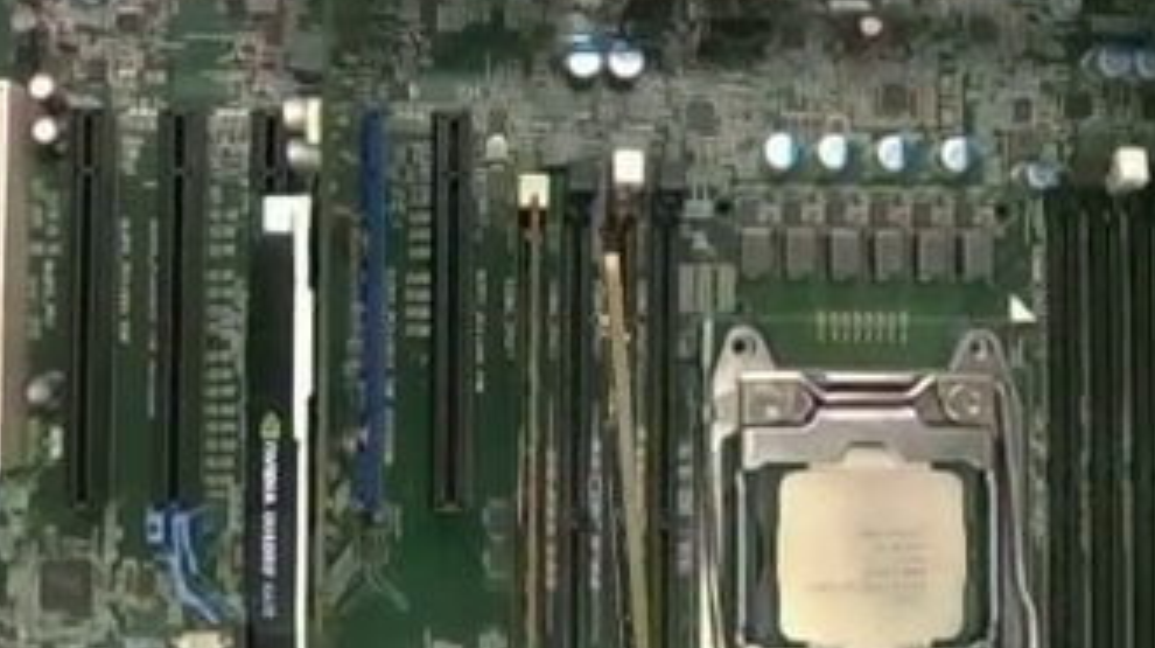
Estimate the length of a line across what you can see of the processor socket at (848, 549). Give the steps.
Real size: about 7.6 cm
Endpoints: (701, 545), (1026, 554)
Apparent size = sqrt((1026 - 701)^2 + (554 - 545)^2) = 325 px
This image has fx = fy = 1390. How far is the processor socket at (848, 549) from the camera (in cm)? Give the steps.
Depth = focal length * real size / apparent size = 1390 * 7.6 / 325 = 32.5 cm
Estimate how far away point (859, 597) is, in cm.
31.5
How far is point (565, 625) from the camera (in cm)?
31.6
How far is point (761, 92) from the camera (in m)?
0.327
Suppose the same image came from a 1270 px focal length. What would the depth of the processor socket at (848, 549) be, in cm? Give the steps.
Depth = focal length * real size / apparent size = 1270 * 7.6 / 325 = 29.7 cm
